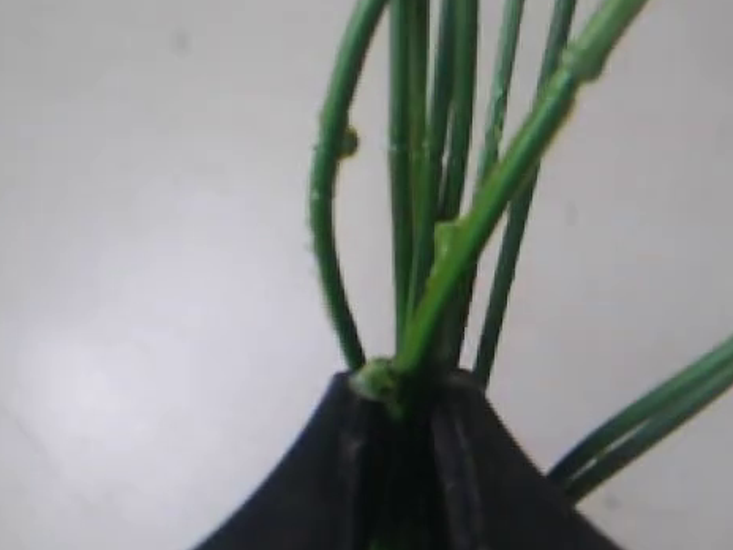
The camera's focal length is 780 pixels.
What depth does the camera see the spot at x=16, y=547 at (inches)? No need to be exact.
13 in
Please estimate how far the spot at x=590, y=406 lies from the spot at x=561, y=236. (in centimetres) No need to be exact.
6 cm
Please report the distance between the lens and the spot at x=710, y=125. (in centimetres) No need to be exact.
28 cm
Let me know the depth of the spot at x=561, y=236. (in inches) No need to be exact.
11 in
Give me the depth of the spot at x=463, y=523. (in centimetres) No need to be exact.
8 cm
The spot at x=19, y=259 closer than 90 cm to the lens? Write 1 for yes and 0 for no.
1
